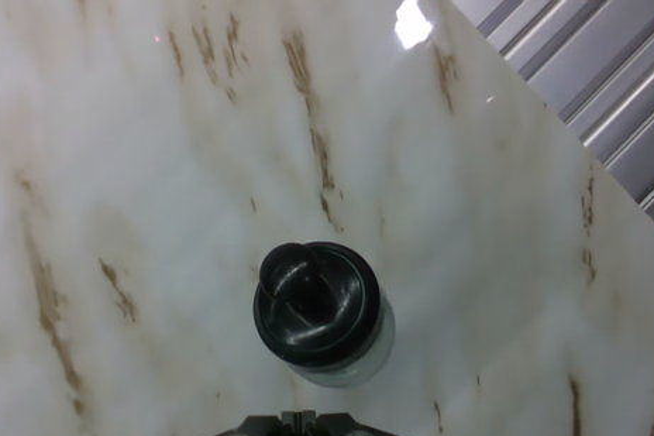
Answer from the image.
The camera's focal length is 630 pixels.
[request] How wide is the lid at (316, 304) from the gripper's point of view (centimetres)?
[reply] 6 cm
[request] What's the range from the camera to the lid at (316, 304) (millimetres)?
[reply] 290 mm
